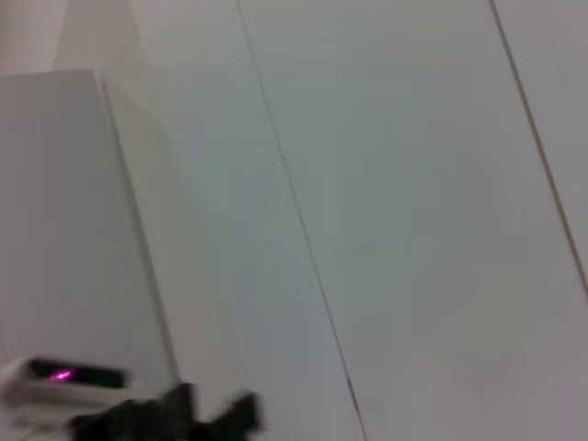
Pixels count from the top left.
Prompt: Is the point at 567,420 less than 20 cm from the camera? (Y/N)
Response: N

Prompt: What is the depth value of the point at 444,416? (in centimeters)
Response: Estimated at 60.2 cm.

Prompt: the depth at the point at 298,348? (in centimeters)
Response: 83.0 cm, roughly.

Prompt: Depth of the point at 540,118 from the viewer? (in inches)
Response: 17.5 in, roughly.

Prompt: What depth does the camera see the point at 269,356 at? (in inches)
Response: 36.0 in or so.

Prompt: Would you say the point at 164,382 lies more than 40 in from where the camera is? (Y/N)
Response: Y

